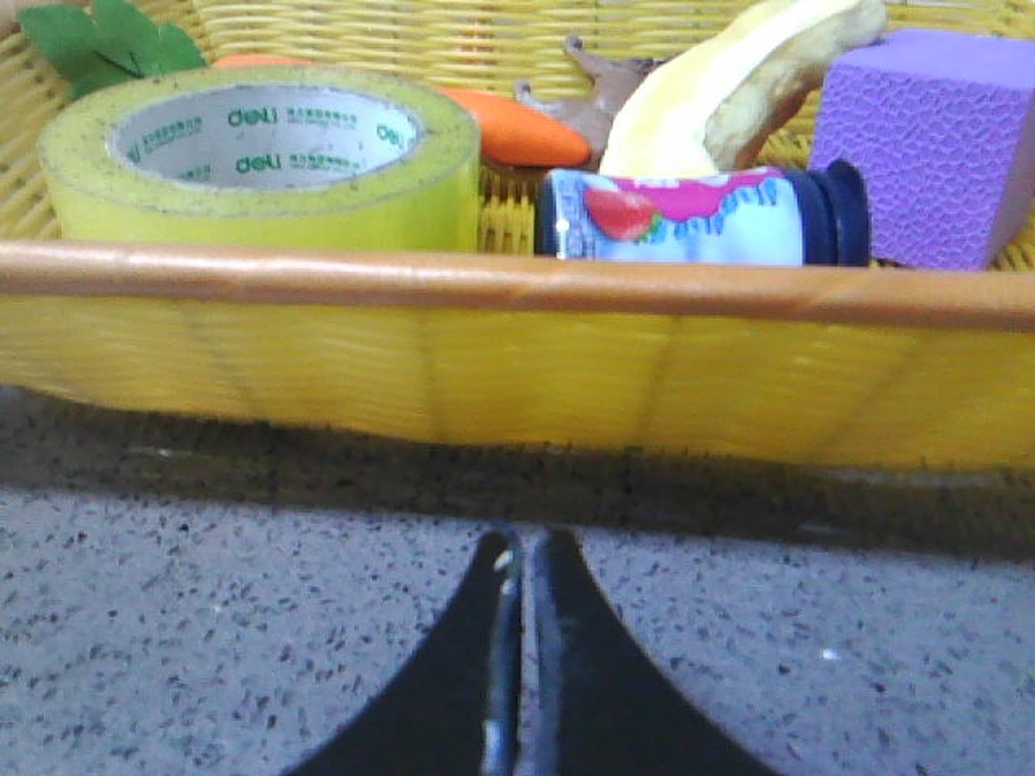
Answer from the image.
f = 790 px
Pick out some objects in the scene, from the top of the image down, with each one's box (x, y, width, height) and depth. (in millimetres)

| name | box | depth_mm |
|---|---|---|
| yellow basket | [0, 0, 1035, 469] | 138 |
| yellow banana | [600, 0, 286, 178] | 266 |
| purple foam block | [810, 29, 225, 241] | 237 |
| brown plastic toy | [514, 34, 151, 136] | 319 |
| yellow tape roll | [39, 66, 440, 185] | 257 |
| orange carrot | [438, 87, 152, 80] | 289 |
| blue cylindrical bottle | [535, 160, 335, 107] | 192 |

